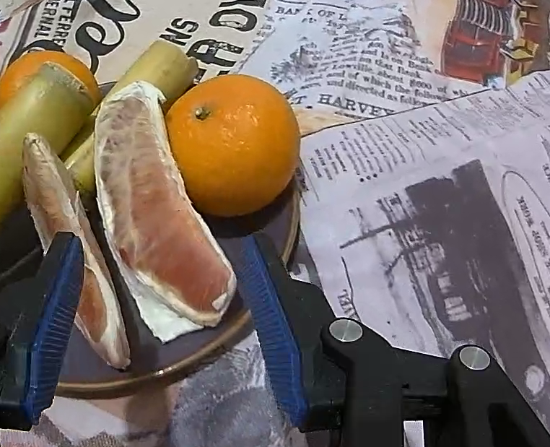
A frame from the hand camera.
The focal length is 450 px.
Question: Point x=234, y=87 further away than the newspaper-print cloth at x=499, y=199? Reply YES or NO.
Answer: NO

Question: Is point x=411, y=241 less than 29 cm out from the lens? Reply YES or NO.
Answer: YES

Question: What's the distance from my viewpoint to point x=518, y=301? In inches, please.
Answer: Around 7.9 in

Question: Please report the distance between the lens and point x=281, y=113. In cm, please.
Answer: Around 19.0 cm

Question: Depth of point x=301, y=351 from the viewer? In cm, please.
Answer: Around 8.3 cm

